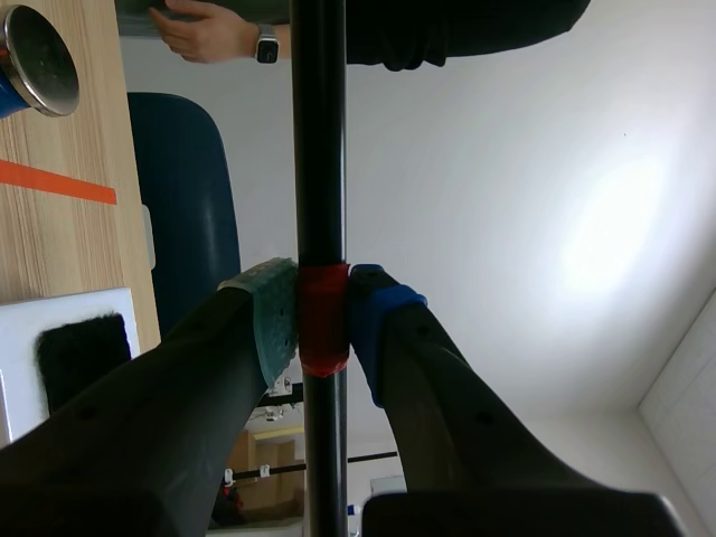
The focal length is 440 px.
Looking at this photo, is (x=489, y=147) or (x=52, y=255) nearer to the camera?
(x=52, y=255)

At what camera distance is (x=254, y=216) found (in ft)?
4.459

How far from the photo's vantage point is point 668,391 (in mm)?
2215

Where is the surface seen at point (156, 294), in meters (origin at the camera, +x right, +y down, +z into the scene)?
(-0.328, 0.045, 0.684)

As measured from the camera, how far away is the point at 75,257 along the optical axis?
44.2cm

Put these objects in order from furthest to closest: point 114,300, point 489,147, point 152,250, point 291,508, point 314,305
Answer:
point 291,508
point 489,147
point 152,250
point 114,300
point 314,305

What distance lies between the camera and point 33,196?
0.392 meters

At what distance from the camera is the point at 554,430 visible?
238.4cm

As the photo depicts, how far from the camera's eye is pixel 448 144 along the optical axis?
4.268 feet

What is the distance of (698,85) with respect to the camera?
1296mm

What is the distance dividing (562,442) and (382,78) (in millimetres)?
2134

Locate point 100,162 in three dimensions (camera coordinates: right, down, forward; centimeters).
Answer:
(-30.9, -12.1, 50.5)

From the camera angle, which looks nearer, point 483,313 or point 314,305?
point 314,305

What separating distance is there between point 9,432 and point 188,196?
49.3 cm

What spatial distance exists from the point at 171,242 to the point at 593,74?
1.210 m

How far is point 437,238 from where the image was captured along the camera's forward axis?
1505 millimetres

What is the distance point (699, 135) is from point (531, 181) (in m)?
0.564
